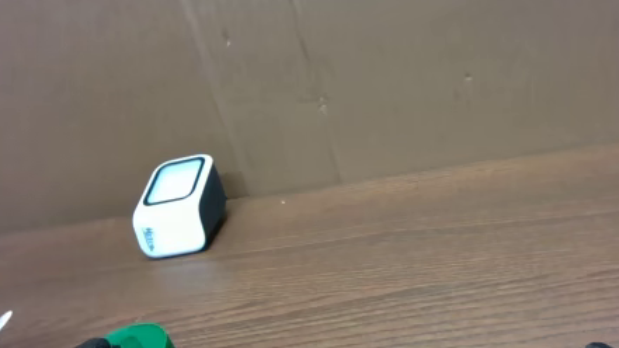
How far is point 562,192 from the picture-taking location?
1.534 feet

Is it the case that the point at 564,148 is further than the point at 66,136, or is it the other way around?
the point at 66,136

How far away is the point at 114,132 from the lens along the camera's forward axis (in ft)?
2.41

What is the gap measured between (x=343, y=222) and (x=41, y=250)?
0.50 m

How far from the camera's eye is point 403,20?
1.801ft

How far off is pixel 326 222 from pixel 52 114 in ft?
1.57

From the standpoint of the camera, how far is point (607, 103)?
0.52 metres

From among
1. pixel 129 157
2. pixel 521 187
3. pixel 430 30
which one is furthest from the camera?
pixel 129 157

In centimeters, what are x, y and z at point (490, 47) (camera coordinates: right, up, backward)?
(21.8, 15.3, -53.3)

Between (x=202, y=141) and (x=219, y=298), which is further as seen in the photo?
(x=202, y=141)

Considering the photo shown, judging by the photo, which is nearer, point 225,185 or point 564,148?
point 564,148

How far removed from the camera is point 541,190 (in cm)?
48.6

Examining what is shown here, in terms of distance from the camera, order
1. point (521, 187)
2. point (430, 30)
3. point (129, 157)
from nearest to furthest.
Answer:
point (521, 187) < point (430, 30) < point (129, 157)

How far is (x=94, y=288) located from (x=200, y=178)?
7.12 inches

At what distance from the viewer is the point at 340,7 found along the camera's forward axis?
1.846 ft

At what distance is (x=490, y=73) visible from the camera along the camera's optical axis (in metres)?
0.55

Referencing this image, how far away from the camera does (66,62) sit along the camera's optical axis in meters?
0.70

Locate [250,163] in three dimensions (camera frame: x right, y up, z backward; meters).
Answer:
(-0.084, 0.015, -0.690)

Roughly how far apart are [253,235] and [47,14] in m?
0.42

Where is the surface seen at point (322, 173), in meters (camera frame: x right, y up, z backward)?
(0.021, 0.000, -0.665)

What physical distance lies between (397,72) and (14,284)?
0.59m

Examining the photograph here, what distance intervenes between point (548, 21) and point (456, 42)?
10.4 centimetres

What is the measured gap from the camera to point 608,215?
1.337 feet
